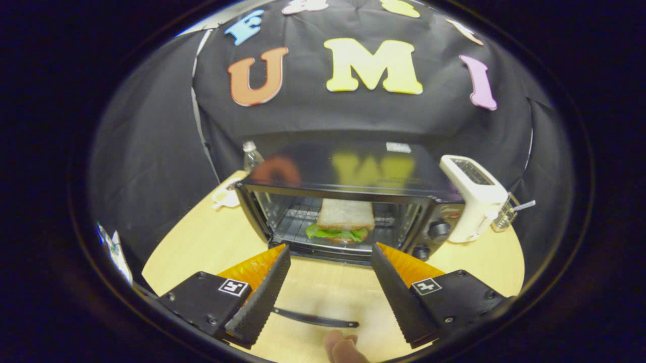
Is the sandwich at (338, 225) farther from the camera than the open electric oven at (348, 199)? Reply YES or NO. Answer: YES
